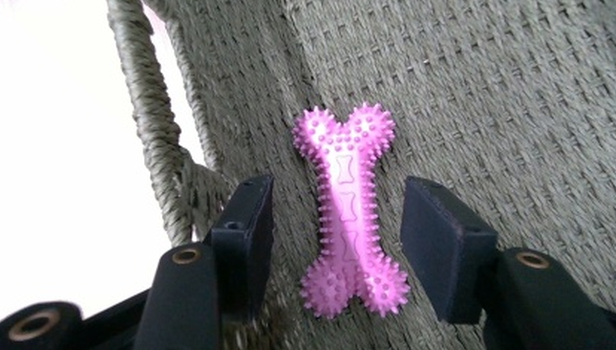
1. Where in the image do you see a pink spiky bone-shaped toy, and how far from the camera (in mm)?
(347, 210), 173 mm
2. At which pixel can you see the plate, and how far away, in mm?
I can't spot any plate.
